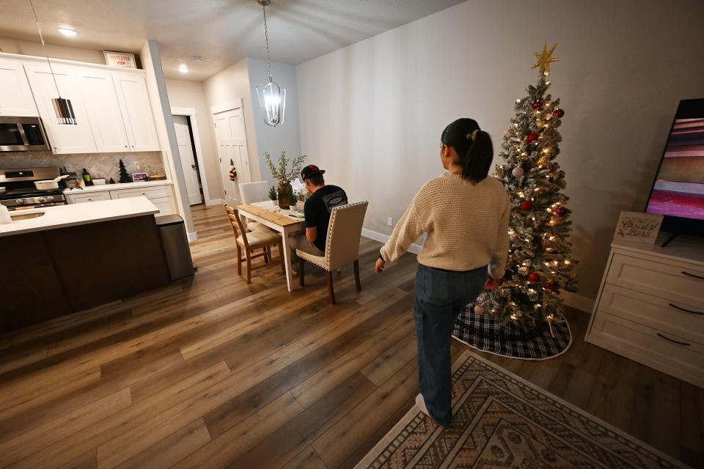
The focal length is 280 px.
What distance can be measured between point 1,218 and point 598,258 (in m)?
4.93

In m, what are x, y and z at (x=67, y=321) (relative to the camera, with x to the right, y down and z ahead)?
(-2.54, 0.78, 2.51)

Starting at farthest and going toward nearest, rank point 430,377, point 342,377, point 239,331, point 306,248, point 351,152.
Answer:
point 351,152 > point 306,248 > point 239,331 > point 342,377 > point 430,377

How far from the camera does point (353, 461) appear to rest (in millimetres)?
1375

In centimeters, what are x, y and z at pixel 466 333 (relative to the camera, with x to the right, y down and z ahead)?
(91, 79, 224)

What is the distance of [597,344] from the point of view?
2.04 m

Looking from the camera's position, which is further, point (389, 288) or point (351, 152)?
point (351, 152)

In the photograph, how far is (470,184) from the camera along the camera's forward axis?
111cm

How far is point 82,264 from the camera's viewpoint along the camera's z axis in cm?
260

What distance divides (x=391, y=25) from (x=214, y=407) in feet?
13.2

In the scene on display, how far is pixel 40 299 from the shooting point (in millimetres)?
2457

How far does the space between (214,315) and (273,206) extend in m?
1.45

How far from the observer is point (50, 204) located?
11.8 feet

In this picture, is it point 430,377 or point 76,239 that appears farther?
point 76,239

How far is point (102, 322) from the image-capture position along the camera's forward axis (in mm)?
2492

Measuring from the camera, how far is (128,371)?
1.95 m

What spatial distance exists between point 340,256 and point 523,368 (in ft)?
5.35

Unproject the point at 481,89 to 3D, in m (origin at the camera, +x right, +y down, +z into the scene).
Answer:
(1.28, -1.43, 2.78)

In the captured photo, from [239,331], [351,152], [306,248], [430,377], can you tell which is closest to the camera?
[430,377]

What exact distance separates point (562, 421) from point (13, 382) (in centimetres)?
342

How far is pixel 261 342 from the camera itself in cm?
220

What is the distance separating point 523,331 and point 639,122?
1729 millimetres
